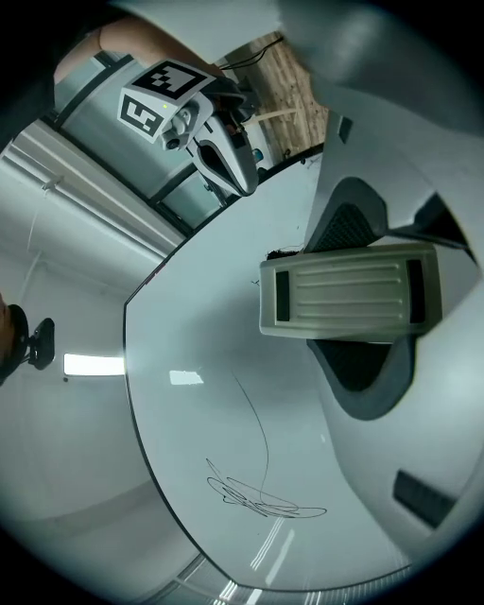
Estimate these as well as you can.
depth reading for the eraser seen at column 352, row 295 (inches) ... 2.6
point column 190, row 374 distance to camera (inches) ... 10.7
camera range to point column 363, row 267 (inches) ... 2.5
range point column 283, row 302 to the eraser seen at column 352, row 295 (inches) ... 1.6
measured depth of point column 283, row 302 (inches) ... 3.5
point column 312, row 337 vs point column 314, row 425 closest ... point column 312, row 337
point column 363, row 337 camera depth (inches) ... 2.6
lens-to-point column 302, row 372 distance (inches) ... 7.1
